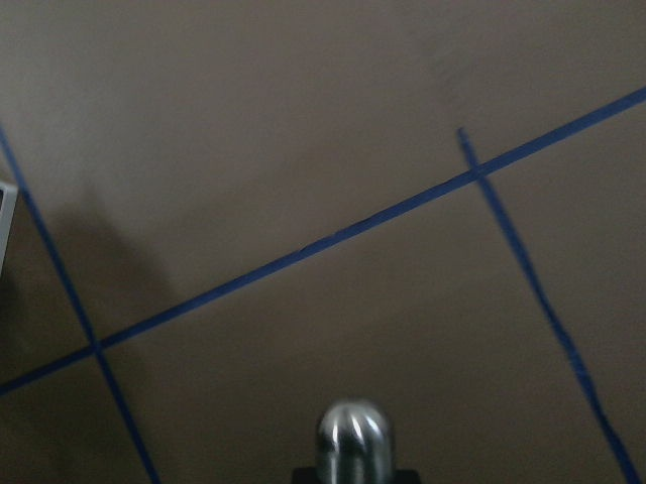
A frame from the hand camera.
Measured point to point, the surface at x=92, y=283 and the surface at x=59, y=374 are 0.100 metres apart.
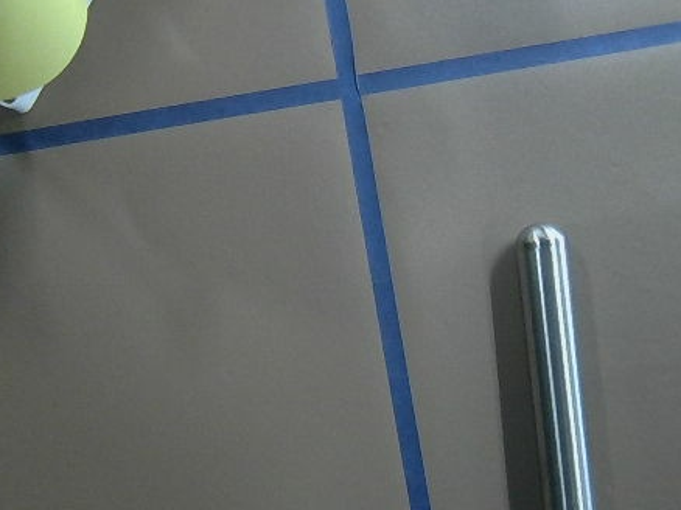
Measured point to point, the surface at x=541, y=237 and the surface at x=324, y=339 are 0.112 metres apart.
